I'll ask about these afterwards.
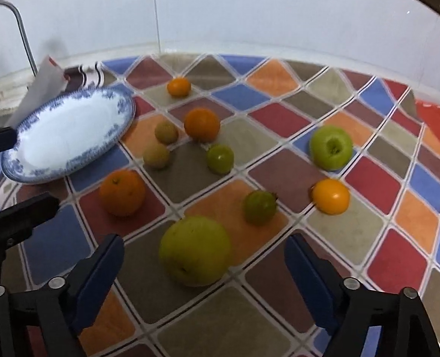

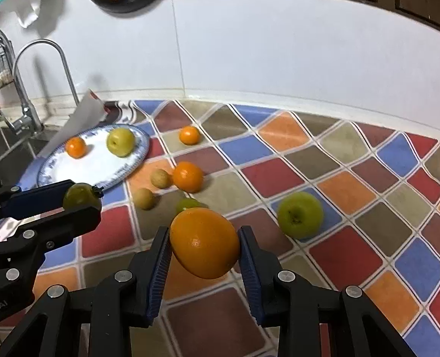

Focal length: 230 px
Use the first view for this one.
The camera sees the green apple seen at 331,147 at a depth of 218mm.
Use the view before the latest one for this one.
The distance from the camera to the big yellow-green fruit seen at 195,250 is 133mm.
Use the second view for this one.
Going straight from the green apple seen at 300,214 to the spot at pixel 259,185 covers 96mm.
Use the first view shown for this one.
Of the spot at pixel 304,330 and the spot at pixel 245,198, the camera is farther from the spot at pixel 245,198.
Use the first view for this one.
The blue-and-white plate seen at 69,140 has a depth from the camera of 262mm.
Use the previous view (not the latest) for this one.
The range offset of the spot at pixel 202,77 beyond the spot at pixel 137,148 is 114mm.
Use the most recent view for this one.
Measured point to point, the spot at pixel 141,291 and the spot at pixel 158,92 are 456mm apart.
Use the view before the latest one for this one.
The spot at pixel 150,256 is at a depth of 171mm.
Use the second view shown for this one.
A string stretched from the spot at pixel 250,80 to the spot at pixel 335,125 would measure 167mm.
